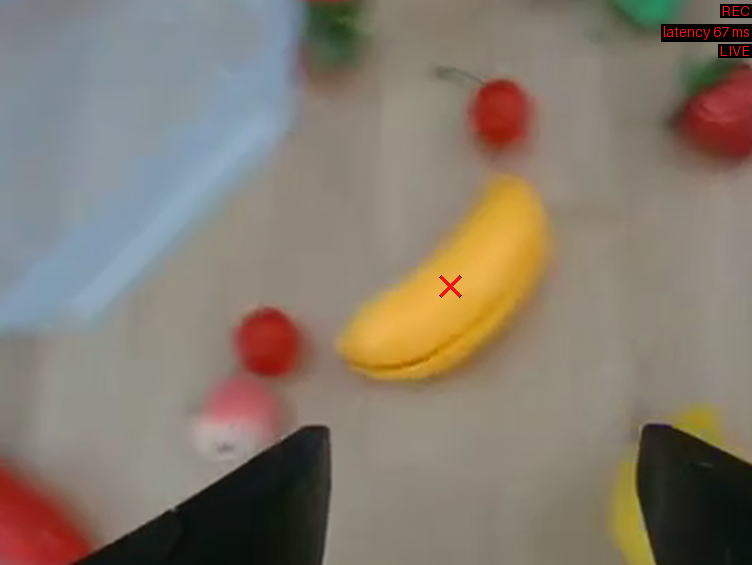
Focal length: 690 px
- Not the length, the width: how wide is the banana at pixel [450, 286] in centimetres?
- Approx. 3.7 cm.
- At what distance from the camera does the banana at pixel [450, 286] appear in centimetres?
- Approx. 23.7 cm.
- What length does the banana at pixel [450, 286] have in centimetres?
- Approx. 8.7 cm.
